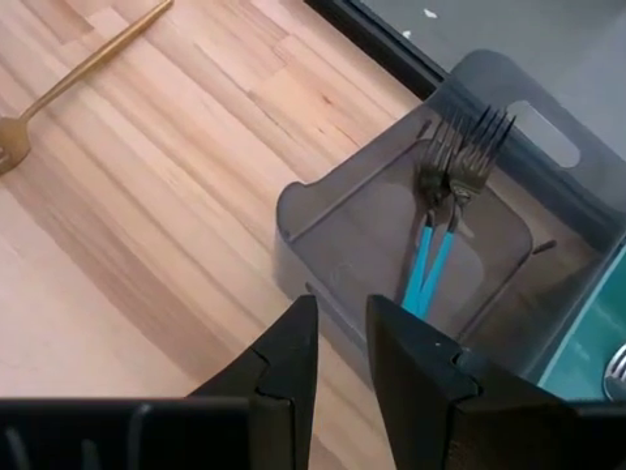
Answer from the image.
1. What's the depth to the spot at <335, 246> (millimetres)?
approx. 284 mm
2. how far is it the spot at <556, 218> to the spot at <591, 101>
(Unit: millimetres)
approx. 1695 mm
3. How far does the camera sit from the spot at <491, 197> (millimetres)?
approx. 323 mm
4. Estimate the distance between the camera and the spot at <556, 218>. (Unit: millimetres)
approx. 325 mm
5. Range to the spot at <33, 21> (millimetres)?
approx. 302 mm
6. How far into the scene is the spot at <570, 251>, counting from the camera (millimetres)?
approx. 317 mm
